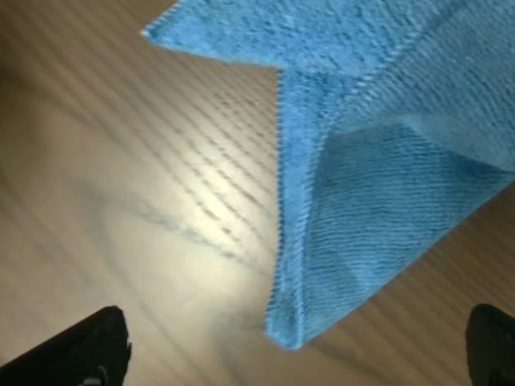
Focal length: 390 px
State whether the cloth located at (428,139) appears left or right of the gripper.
right
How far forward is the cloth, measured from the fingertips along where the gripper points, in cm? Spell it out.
seven centimetres
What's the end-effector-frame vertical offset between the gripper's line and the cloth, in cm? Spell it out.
three centimetres up
